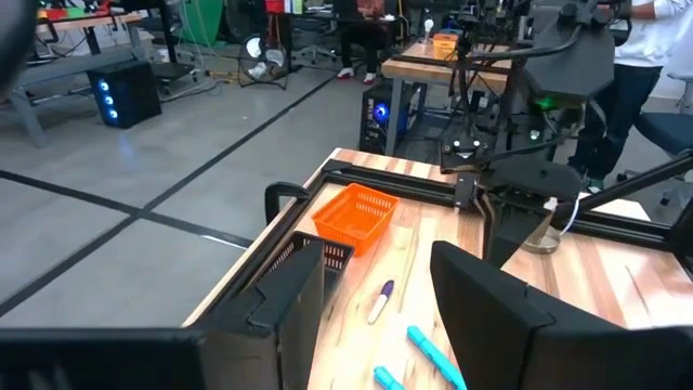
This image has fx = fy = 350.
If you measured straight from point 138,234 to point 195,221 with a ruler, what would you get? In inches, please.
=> roughly 12.2 in
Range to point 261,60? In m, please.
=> roughly 4.423 m
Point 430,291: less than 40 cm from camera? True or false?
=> false
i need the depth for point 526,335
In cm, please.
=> roughly 6.0 cm
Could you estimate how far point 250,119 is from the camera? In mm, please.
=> roughly 3508 mm
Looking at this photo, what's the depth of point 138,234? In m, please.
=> roughly 1.986 m
